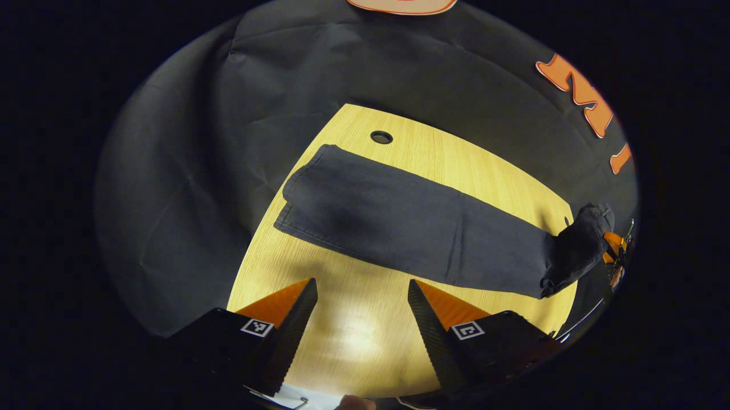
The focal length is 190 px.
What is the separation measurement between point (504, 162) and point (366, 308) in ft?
1.95

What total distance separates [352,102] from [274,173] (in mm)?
439

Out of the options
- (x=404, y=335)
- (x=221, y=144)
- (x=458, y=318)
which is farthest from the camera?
(x=221, y=144)

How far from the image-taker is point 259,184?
0.67 m

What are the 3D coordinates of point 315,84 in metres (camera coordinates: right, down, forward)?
(-0.146, -0.415, 0.404)

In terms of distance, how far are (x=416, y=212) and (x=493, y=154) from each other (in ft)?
1.33

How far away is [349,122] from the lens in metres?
0.41

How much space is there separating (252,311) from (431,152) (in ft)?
1.47

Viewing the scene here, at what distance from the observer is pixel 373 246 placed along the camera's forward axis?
0.26 meters

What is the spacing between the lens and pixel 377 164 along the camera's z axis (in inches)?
13.37

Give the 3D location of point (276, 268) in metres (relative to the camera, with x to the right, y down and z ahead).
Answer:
(-0.129, 0.100, 0.231)

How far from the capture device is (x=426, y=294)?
0.376ft

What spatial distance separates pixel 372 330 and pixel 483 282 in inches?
8.53

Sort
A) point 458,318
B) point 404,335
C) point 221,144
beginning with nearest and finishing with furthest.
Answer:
1. point 458,318
2. point 404,335
3. point 221,144

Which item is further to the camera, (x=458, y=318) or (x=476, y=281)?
(x=476, y=281)

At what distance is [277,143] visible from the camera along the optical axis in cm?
56.5

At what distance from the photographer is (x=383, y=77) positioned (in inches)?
13.98

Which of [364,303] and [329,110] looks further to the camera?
[329,110]

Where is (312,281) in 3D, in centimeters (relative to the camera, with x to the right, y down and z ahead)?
(-4.5, 7.1, 14.1)

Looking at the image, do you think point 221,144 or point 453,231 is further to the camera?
point 221,144

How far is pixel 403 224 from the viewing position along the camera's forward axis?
28.6cm

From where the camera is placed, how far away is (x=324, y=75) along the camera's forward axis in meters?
0.38
